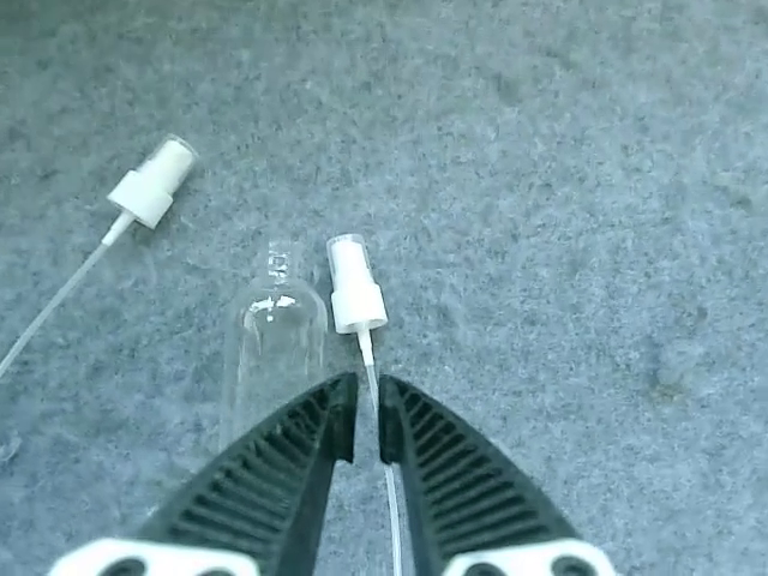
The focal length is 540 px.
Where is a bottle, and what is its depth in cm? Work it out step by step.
Location: (279, 317)
Edges: (226, 343), (323, 349)
Apparent size = √((323 - 226)² + (349 - 343)²) = 97 px
True size ≈ 4.4 cm
Depth = focal length · true size / apparent size = 540 · 4.4 / 97 = 24.5 cm
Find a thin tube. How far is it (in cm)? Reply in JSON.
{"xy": [19, 345], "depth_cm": 24.2}
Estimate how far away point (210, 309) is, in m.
0.247
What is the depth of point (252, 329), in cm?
24.5
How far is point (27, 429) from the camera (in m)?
0.235
